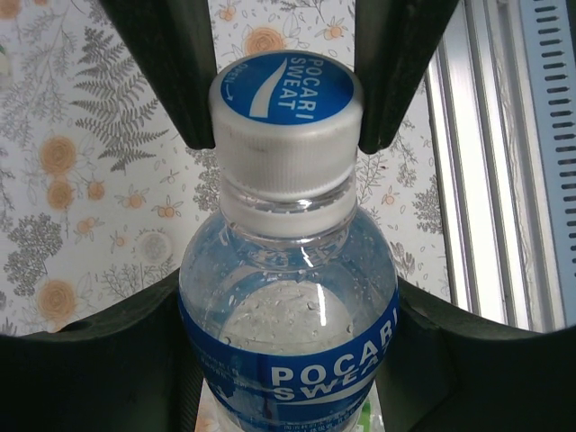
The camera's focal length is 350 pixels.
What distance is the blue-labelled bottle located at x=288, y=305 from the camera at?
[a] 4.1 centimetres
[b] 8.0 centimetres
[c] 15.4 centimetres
b
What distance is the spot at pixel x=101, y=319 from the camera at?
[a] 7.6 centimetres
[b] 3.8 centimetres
a
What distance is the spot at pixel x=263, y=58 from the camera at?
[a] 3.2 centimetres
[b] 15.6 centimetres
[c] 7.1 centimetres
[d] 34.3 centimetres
c
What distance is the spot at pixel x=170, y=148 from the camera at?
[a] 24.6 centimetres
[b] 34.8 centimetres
b
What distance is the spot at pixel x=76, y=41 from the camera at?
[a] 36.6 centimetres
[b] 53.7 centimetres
a
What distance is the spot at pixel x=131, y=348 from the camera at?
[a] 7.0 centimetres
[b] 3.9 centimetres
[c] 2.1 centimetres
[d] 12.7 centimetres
a
